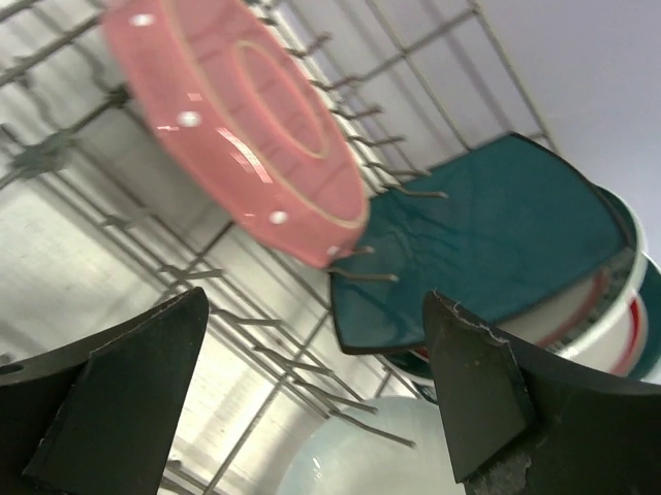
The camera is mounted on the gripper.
Q1. Which direction, left or right, would you tug the pink plate near (x=228, y=102) to get it farther from the middle of the image?
A1. left

Q2. With x growing to the right, is centre_x minus the dish rack near (x=108, y=229)'s x greater than zero?
A2. yes

